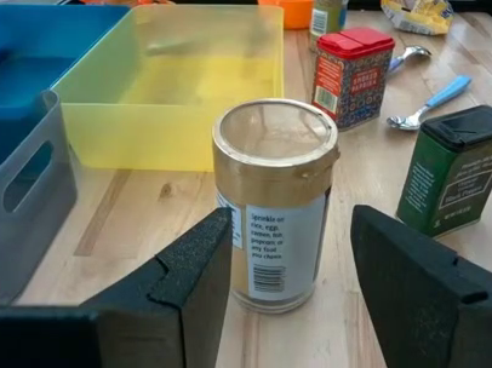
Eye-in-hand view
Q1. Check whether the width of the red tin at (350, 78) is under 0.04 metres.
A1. no

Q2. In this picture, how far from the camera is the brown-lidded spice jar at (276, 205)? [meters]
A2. Roughly 0.174 metres from the viewpoint.

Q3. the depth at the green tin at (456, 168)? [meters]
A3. The camera is 0.237 metres from the green tin at (456, 168).

